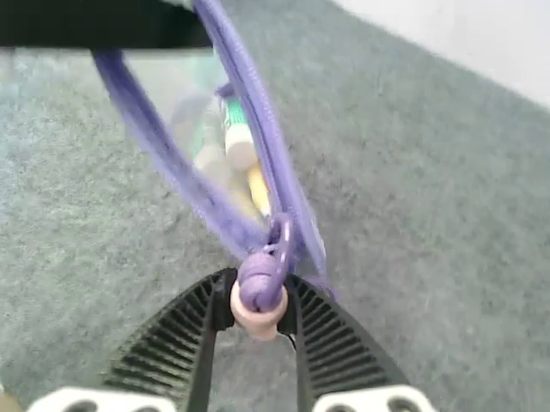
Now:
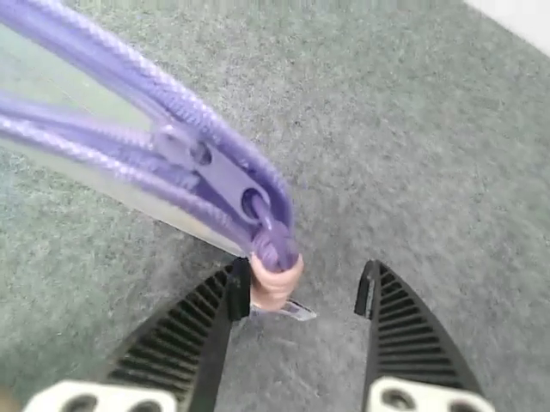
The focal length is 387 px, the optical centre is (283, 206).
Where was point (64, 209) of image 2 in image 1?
[82, 222]
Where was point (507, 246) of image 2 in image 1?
[495, 243]
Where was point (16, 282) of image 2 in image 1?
[31, 286]
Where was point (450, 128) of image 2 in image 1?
[430, 147]
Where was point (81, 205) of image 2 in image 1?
[97, 218]
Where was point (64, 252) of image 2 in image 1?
[78, 259]
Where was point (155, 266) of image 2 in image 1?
[164, 268]
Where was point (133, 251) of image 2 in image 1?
[144, 256]
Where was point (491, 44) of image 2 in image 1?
[457, 82]
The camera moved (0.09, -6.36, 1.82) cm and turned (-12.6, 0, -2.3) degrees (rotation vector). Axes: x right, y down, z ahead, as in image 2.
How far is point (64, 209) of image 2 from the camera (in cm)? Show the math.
In image 1: (82, 222)
Lens distortion: small
Corrected for the turn = (82, 222) rotated by (12.6, 0, 2.3) degrees = (80, 128)
Disparity in y = 128 − 209 = -81 px
Pixels from centre = 128 − 206 = -78 px
Depth = (focal length × move down − pixels from centre × move ahead) / disparity = (387 × (-6.36) − (-78) × 1.82) / (-81) = (-2461.32 − (-141.96)) / (-81) = -2319.36 / (-81) = 28.6 cm
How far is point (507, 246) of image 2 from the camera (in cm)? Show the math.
In image 1: (495, 243)
Lens distortion: small
Corrected for the turn = (495, 243) rotated by (12.6, 0, 2.3) degrees = (495, 166)
Disparity in y = 166 − 246 = -80 px
Pixels from centre = 166 − 206 = -40 px
Depth = (focal length × move down − pixels from centre × move ahead) / disparity = (387 × (-6.36) − (-40) × 1.82) / (-80) = (-2461.32 − (-72.8)) / (-80) = -2388.52 / (-80) = 29.9 cm
